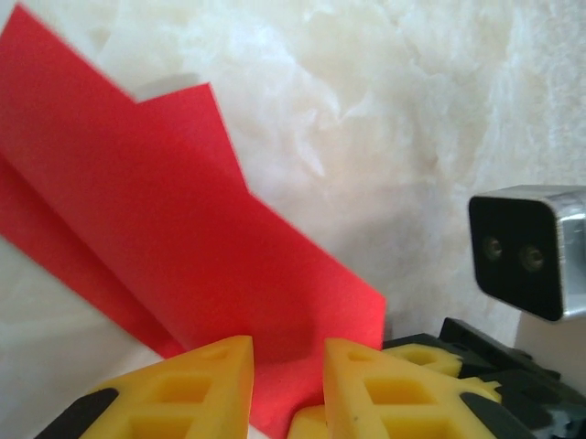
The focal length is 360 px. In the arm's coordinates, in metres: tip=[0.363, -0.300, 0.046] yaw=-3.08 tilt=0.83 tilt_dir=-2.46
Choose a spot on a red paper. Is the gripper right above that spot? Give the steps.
Red paper: pixel (183, 256)
Where the gripper would land: (268, 344)
Offset right in the image ~ -0.021 m
Offset up in the image ~ 0.025 m
Image right, in the arm's axes = (cos(yaw), sin(yaw)) = (cos(-3.08), sin(-3.08)) = (-0.998, -0.062)
Image up, in the arm's axes = (-sin(yaw), cos(yaw)) = (0.062, -0.998)
Move = offset right * image right + offset up * image up = -0.021 * (-0.998, -0.062) + 0.025 * (0.062, -0.998) = (0.023, -0.024) m
Target = tip + move = (0.363, -0.300) + (0.023, -0.024) = (0.386, -0.324) m
Length of the move = sqrt(0.023**2 + (-0.024)**2) = 0.033 m
Lined up (within 0.02 m)? 0.033 >= 0.02, so no
